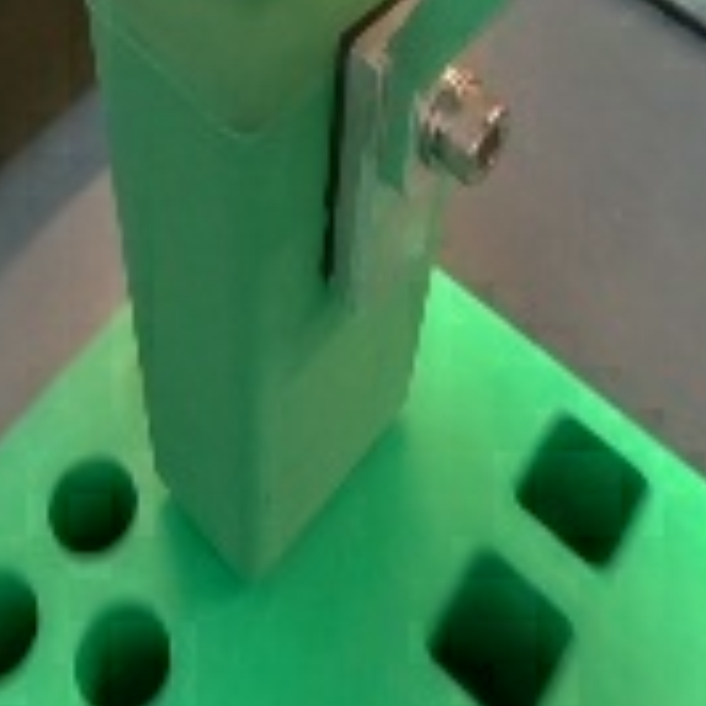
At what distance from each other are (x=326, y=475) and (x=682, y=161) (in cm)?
21.8

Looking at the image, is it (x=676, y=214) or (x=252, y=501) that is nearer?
(x=252, y=501)

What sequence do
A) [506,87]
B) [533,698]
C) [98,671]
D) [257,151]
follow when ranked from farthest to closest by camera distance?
1. [506,87]
2. [533,698]
3. [98,671]
4. [257,151]

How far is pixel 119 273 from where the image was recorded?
0.296m

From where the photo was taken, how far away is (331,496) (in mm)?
206

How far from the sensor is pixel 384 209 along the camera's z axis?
0.465 feet

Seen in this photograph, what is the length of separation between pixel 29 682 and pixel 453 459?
0.109 m

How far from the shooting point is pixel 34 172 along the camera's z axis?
1.035 ft

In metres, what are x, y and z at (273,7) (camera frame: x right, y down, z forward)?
(-0.012, -0.039, 0.125)

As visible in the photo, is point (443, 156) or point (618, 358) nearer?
point (443, 156)

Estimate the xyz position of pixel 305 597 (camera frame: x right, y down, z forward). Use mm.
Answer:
(-11, 43, 193)

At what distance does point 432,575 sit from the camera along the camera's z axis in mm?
198

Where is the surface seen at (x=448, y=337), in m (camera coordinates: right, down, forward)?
(0.026, -0.003, 0.232)

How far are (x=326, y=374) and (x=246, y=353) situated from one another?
0.028m

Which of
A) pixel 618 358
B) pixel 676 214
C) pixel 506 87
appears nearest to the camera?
pixel 618 358

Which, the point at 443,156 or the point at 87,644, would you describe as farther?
the point at 87,644

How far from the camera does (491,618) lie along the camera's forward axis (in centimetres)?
21.3

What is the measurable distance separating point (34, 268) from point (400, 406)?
154mm

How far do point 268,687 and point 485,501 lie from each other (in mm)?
64

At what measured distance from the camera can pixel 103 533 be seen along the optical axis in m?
0.218

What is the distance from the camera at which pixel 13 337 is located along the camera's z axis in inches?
10.97

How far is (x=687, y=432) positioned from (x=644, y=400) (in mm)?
15

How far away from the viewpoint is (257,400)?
0.494 feet
